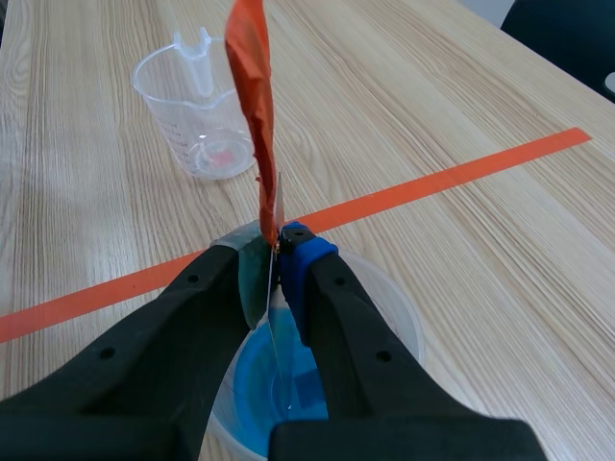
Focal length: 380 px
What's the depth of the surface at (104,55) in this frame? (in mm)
459
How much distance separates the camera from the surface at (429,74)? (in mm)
414
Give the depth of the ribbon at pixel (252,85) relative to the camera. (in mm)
74
